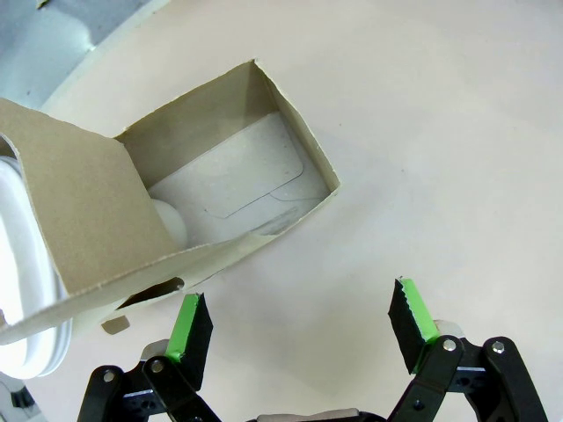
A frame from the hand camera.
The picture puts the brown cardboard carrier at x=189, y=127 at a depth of 20 cm.
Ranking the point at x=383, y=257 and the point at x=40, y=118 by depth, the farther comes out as the point at x=383, y=257.
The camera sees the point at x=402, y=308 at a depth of 12 cm.
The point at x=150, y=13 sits 27 cm from the camera.
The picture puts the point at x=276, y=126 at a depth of 25 cm.
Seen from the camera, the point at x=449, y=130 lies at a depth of 23 cm.
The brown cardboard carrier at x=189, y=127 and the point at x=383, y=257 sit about 17 cm from each other.
